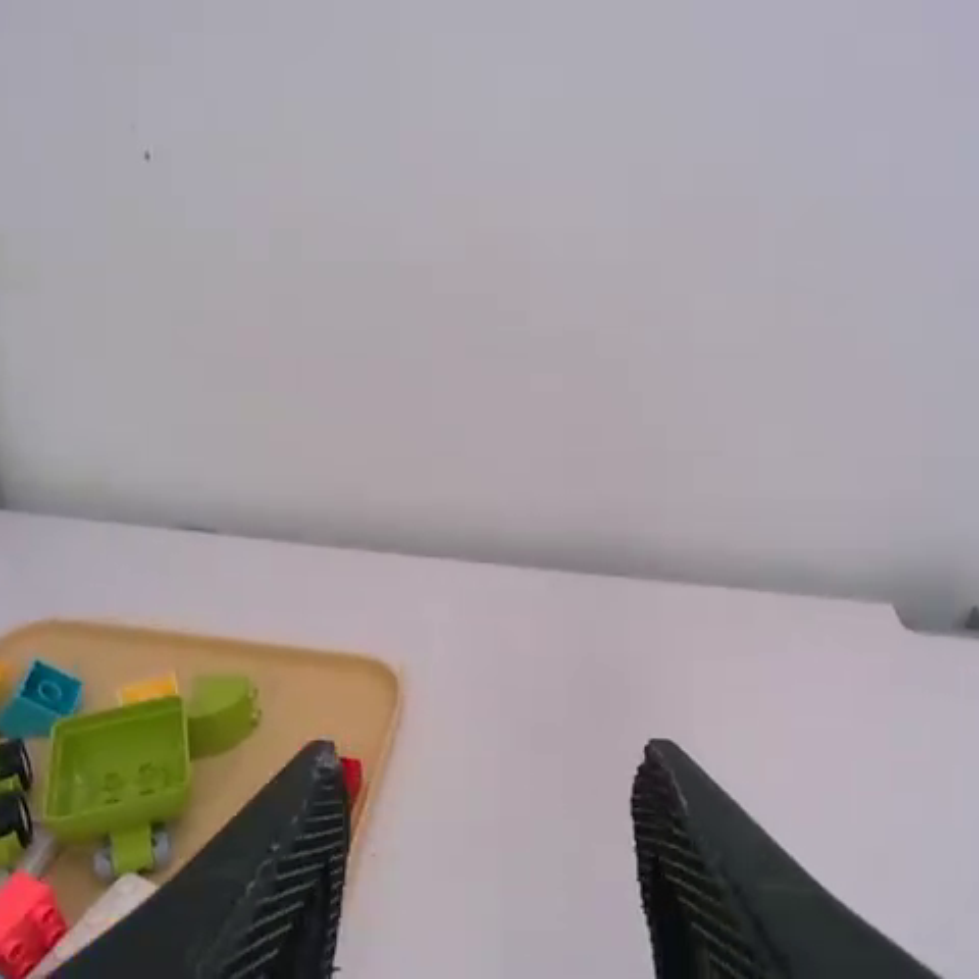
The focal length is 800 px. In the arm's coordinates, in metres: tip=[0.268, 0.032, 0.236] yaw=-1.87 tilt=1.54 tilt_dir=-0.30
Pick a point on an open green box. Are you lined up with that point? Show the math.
Open green box: at (119, 759)
Going straight down, the gripper lands: below the image
Error right in the image: about -0.182 m
Error up in the image: about 0.227 m
Image right, in the arm's axes = (cos(yaw), sin(yaw)) = (cos(-1.87), sin(-1.87)) = (-0.295, -0.956)
Image up, in the arm's axes = (-sin(yaw), cos(yaw)) = (0.956, -0.295)
Move = error right * image right + error up * image up = -0.182 * (-0.295, -0.956) + 0.227 * (0.956, -0.295) = (0.271, 0.107) m
Target = tip + move = (0.268, 0.032) + (0.271, 0.107) = (0.539, 0.139) m
Distance to move = sqrt(0.271^2 + 0.107^2) = 0.291 m
Lined up (within 0.02 m)? 0.291 >= 0.02, so no
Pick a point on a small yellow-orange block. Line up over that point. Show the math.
Small yellow-orange block: at (147, 688)
Going straight down, the gripper lands: below the image
Error right in the image: about -0.187 m
Error up in the image: about 0.281 m
Image right, in the arm's axes = (cos(yaw), sin(yaw)) = (cos(-1.87), sin(-1.87)) = (-0.295, -0.956)
Image up, in the arm's axes = (-sin(yaw), cos(yaw)) = (0.956, -0.295)
Move = error right * image right + error up * image up = -0.187 * (-0.295, -0.956) + 0.281 * (0.956, -0.295) = (0.324, 0.096) m
Target = tip + move = (0.268, 0.032) + (0.324, 0.096) = (0.592, 0.128) m
Distance to move = sqrt(0.324^2 + 0.096^2) = 0.338 m
Lined up already (within 0.02 m)? 0.338 >= 0.02, so no
